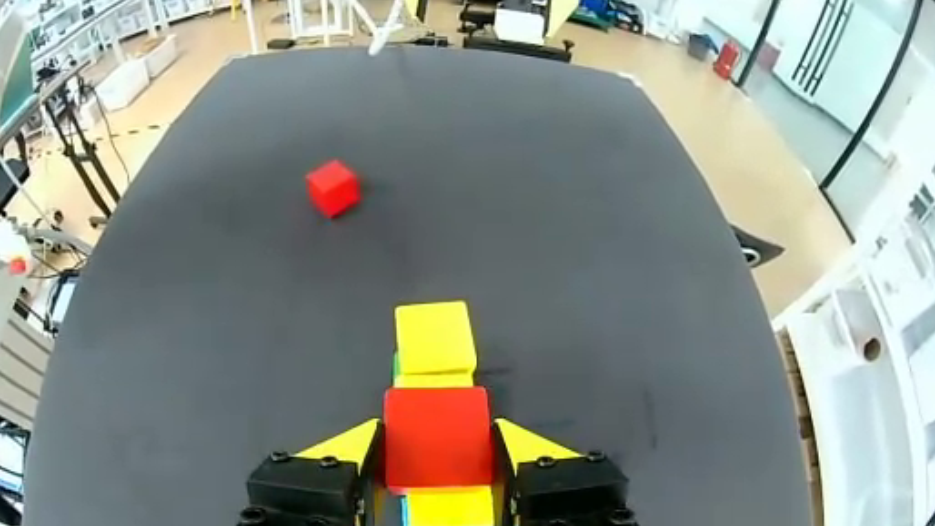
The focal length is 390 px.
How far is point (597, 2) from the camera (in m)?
2.906
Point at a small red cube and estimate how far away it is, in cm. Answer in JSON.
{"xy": [333, 184], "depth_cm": 28.2}
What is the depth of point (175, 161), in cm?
33.0
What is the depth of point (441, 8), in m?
2.764
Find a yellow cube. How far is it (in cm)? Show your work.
Position in the image: (433, 333)
Edges: (396, 343), (471, 337)
Apparent span = √((471 - 396)² + (343 - 337)²) = 75 px
Actual span ≈ 3.0 cm
Depth = focal length × actual span / apparent span = 390 × 3.0 / 75 = 15.6 cm
